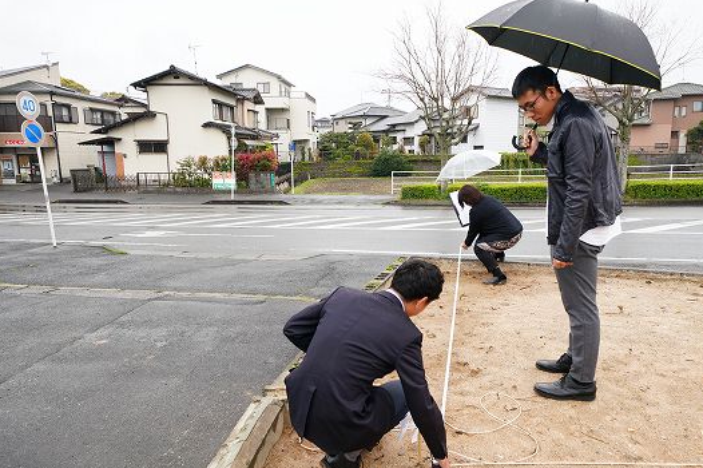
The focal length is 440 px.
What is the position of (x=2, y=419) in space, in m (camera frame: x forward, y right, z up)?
(3.10, -2.31, -1.23)

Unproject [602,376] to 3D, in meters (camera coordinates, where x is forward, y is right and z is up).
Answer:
(3.09, 1.83, -1.04)

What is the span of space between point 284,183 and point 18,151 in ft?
63.3

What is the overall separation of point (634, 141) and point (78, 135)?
4564 cm

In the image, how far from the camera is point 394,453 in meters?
2.45

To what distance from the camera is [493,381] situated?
313 centimetres

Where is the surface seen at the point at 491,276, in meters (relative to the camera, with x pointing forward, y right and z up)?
(5.91, 1.94, -0.58)

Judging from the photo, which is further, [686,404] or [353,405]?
[686,404]

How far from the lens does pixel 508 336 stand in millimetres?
3891

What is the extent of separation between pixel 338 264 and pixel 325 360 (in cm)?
553

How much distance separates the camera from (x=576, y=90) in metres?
23.8

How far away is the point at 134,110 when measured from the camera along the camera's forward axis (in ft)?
120

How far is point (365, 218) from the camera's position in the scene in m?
14.1

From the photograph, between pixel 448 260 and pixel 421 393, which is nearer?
pixel 421 393

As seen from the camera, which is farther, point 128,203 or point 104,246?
point 128,203

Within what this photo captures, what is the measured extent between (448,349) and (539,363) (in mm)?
712

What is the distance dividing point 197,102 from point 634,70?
93.0 ft

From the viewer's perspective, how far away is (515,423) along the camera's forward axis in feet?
8.65

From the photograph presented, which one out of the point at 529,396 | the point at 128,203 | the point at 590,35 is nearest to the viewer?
the point at 590,35

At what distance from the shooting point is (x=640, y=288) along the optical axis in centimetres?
507

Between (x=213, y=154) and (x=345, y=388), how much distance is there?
91.2ft

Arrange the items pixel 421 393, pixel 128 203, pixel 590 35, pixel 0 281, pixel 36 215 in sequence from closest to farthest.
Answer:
pixel 421 393 < pixel 590 35 < pixel 0 281 < pixel 36 215 < pixel 128 203

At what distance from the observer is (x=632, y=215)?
12.3 m
